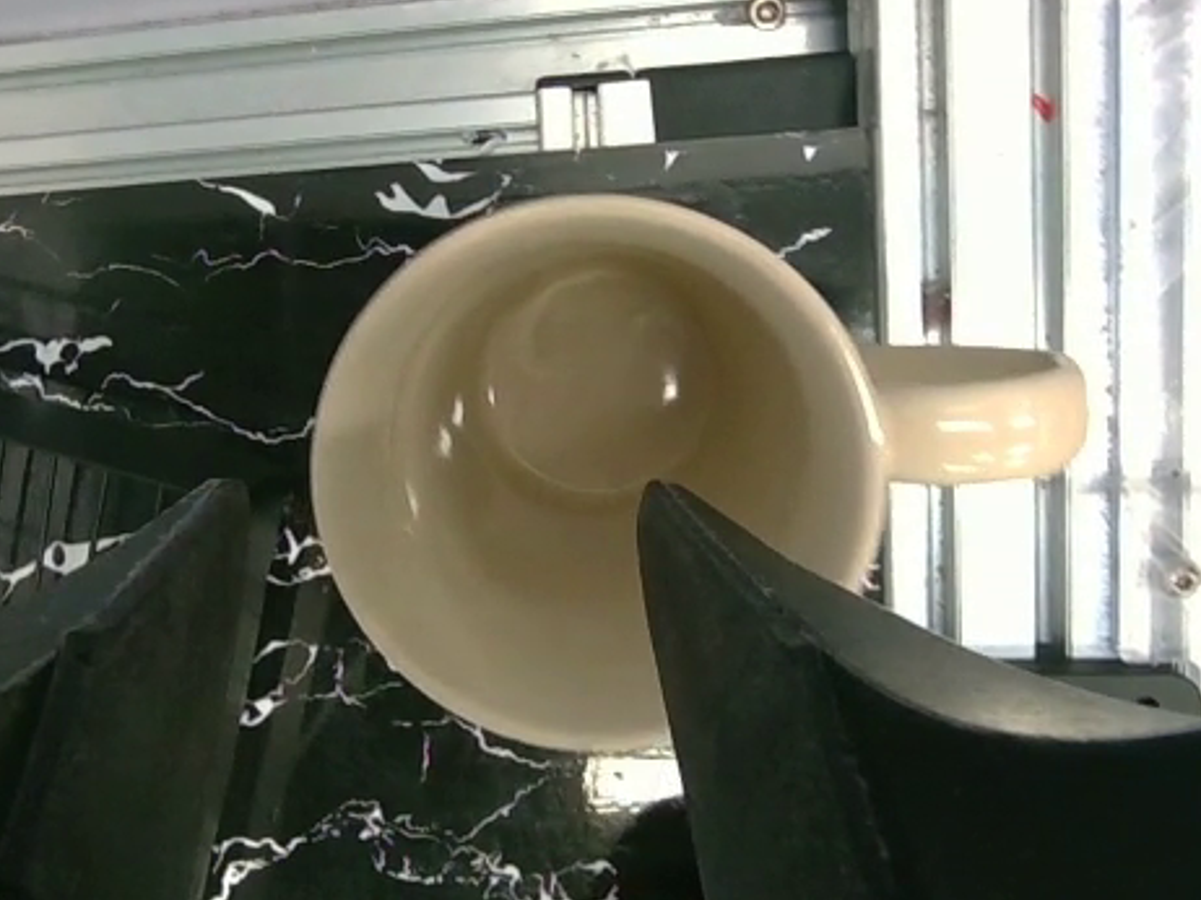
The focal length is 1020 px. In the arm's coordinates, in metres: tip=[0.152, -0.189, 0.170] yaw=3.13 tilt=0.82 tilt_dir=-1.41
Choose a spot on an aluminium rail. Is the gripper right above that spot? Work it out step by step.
Aluminium rail: at (263, 81)
Where the gripper would land: (539, 410)
Gap right in the image ≈ -0.095 m
Gap up in the image ≈ 0.106 m
Image right, in the arm's axes = (cos(yaw), sin(yaw)) = (cos(3.13), sin(3.13)) = (-1.000, 0.012)
Image up, in the arm's axes = (-sin(yaw), cos(yaw)) = (-0.012, -1.000)
Move = gap right · image right + gap up · image up = -0.095 · (-1.000, 0.012) + 0.106 · (-0.012, -1.000) = (0.094, -0.107) m
Goal = tip + move = (0.152, -0.189) + (0.094, -0.107) = (0.246, -0.296) m
Length of the move = √(0.094² + (-0.107)²) = 0.142 m
Lined up (within 0.02 m)? 0.142 ≥ 0.02, so no
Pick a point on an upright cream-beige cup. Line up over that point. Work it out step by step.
Upright cream-beige cup: at (599, 446)
Where the gripper would land: (539, 410)
Gap right in the image ≈ 0.017 m
Gap up in the image ≈ -0.010 m
Image right, in the arm's axes = (cos(yaw), sin(yaw)) = (cos(3.13), sin(3.13)) = (-1.000, 0.012)
Image up, in the arm's axes = (-sin(yaw), cos(yaw)) = (-0.012, -1.000)
Move = gap right · image right + gap up · image up = 0.017 · (-1.000, 0.012) + (-0.010) · (-0.012, -1.000) = (-0.017, 0.010) m
Goal = tip + move = (0.152, -0.189) + (-0.017, 0.010) = (0.135, -0.179) m
Length of the move = √((-0.017)² + 0.010²) = 0.01972 m
Already lined up (within 0.02 m)? 0.01972 < 0.02, so yes
